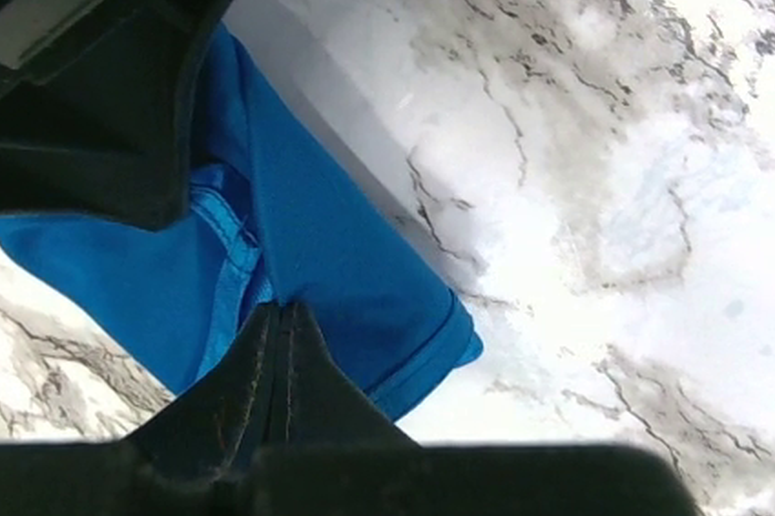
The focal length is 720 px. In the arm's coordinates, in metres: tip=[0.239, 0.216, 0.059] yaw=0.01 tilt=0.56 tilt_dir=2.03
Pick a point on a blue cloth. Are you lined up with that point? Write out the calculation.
Blue cloth: at (281, 230)
Where the gripper would land: (335, 239)
Gap right in the picture ≈ -0.001 m
Gap up in the picture ≈ 0.020 m
Picture right, in the arm's axes = (cos(yaw), sin(yaw)) = (cos(0.01), sin(0.01)) = (1.000, 0.010)
Picture up, in the arm's axes = (-sin(yaw), cos(yaw)) = (-0.010, 1.000)
Move = gap right × picture right + gap up × picture up = -0.001 × (1.000, 0.010) + 0.020 × (-0.010, 1.000) = (-0.001, 0.020) m
New position = tip + move = (0.239, 0.216) + (-0.001, 0.020) = (0.238, 0.236) m
Length of the move = √((-0.001)² + 0.020²) = 0.02002 m
Lined up (within 0.02 m)? 0.02002 ≥ 0.02, so no
